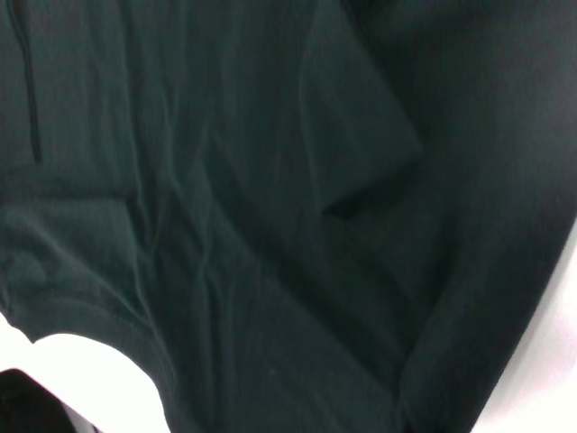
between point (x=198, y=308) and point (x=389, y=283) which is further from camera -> Probably point (x=198, y=308).
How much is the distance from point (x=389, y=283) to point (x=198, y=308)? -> The distance is about 11.7 centimeters.
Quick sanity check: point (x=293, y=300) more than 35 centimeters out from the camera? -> No
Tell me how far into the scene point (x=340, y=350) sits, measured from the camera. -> Estimated at 26.6 centimeters.
